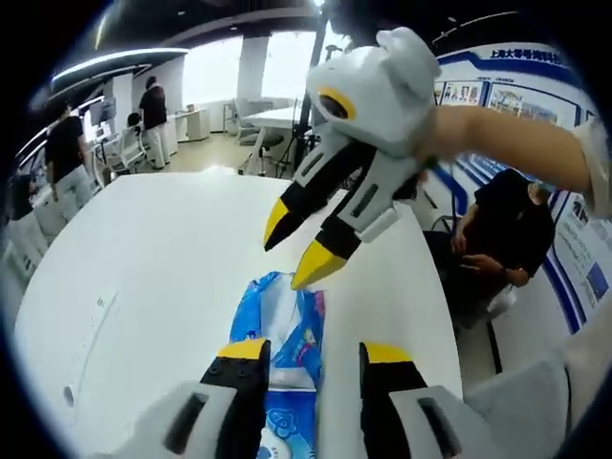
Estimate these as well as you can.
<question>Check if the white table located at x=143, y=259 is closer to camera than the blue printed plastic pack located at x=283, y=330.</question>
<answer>No</answer>
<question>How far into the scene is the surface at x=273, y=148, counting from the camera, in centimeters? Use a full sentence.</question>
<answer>The camera sees the surface at x=273, y=148 at a depth of 213.9 cm.</answer>
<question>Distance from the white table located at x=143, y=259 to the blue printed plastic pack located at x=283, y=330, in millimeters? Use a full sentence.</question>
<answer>Between the blue printed plastic pack located at x=283, y=330 and the white table located at x=143, y=259, the distance is 307 mm.</answer>
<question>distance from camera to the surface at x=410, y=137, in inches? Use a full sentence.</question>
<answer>The distance between the lens and the surface at x=410, y=137 is 3.6 in.</answer>
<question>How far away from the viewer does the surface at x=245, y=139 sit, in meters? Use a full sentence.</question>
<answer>The z-distance from the camera to the surface at x=245, y=139 is 1.913 m.</answer>
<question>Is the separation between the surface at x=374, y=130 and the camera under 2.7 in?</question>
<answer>No</answer>
